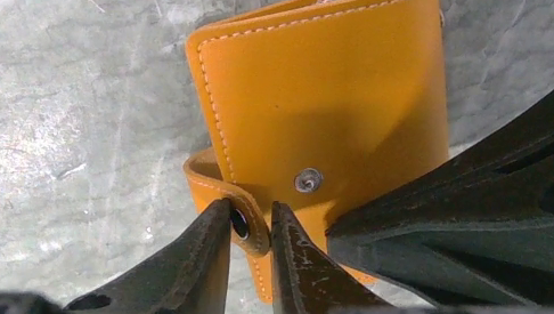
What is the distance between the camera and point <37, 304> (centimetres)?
Maybe 3.4 cm.
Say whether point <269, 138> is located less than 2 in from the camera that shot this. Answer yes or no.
No.
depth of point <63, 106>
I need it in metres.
Looks like 0.157 m.
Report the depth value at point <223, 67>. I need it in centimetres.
I'd estimate 12.8 cm.
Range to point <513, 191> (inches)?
It's 4.2 in away.
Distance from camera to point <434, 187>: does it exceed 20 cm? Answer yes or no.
No.
